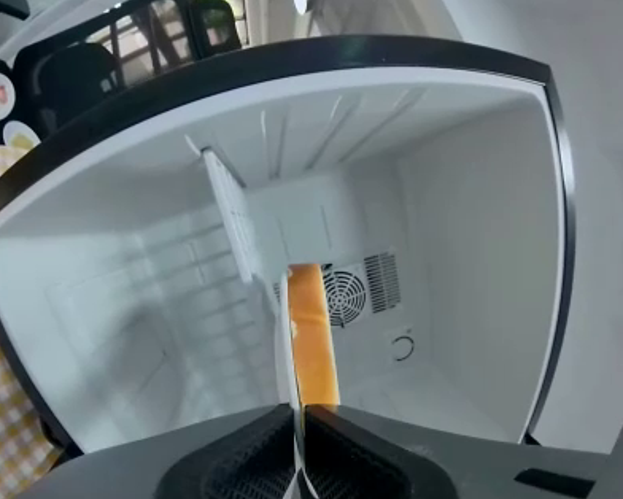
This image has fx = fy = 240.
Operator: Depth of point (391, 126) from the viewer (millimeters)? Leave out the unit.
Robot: 181
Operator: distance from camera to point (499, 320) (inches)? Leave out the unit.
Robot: 8.3
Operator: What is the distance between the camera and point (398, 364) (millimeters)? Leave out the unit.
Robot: 368
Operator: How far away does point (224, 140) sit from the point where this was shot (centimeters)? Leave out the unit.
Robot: 13.1
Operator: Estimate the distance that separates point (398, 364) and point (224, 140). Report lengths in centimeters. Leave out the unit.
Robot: 40.1
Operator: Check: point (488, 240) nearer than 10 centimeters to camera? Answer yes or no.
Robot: No.
